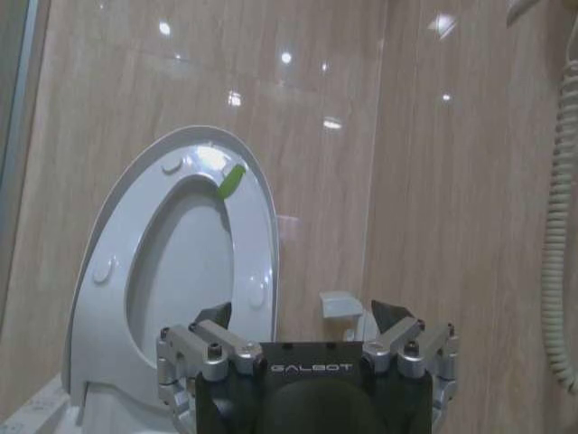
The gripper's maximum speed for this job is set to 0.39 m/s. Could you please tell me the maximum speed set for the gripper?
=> 0.39 m/s
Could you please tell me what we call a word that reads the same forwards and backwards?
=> A palindrome
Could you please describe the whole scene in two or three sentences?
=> The view shows a bathroom with shiny beige wall panels and a white toilet whose seat and lid are up, with a small green tab on the seat. A pale coiled cord hangs on the right, and a small white fixture is on the wall near the centre. A black and silver gripper marked GALBOT is at the bottom.
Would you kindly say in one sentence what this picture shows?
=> A robot gripper is in front of a white toilet with its seat and lid raised against a glossy beige wall.
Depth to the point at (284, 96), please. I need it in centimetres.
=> around 94.2 cm
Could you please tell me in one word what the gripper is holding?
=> Nothing
